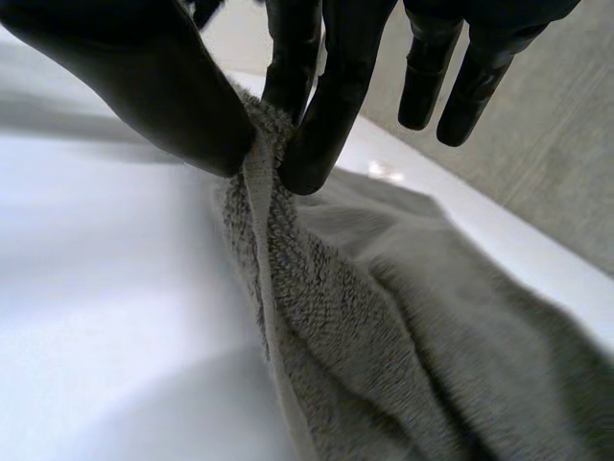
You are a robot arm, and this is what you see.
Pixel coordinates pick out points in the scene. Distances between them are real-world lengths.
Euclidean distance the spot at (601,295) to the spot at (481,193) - 254 millimetres
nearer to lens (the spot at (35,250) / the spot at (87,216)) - the spot at (35,250)
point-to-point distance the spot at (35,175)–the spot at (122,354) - 179 millimetres
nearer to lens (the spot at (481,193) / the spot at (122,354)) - the spot at (122,354)
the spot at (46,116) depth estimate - 361 millimetres
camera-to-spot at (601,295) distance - 481 millimetres
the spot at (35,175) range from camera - 285 millimetres
